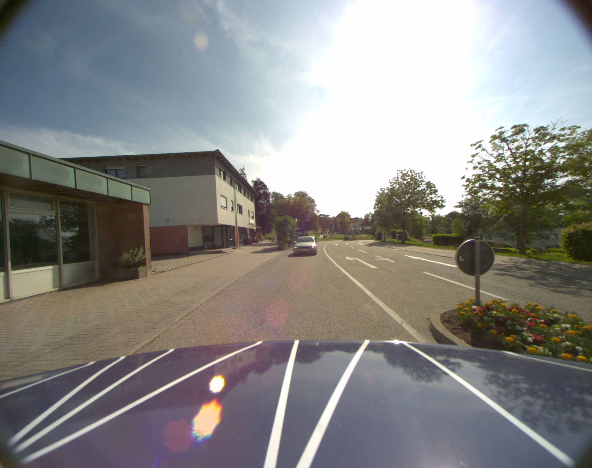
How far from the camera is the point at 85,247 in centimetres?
757

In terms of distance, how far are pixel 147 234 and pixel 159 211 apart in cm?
1253

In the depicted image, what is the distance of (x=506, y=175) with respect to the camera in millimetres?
9426

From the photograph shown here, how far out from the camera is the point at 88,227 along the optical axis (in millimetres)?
7362

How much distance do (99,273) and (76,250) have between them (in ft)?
3.48

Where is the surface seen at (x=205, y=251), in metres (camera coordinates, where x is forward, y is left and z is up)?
(19.46, 8.59, -1.41)

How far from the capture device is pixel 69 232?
7072 millimetres

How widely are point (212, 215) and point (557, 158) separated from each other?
2116 centimetres

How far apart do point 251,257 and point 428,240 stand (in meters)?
45.0

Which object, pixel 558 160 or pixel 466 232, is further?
pixel 466 232

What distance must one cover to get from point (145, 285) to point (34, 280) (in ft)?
8.28

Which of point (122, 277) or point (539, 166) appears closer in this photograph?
point (122, 277)

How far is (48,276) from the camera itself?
5.94 metres

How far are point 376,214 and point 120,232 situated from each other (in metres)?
31.8

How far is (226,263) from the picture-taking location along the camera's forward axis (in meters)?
12.7

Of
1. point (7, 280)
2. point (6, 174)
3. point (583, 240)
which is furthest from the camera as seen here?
point (583, 240)

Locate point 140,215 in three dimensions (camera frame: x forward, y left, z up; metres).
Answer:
(7.99, 6.04, 0.78)

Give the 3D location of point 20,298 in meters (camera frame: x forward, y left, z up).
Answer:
(5.32, 7.08, -1.58)

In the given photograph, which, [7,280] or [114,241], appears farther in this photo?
[114,241]

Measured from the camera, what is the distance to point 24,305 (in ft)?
17.5

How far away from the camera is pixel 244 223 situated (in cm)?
2851

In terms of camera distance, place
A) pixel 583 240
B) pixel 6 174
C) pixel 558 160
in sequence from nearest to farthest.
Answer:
pixel 6 174, pixel 558 160, pixel 583 240

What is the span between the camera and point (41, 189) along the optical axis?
4912 mm
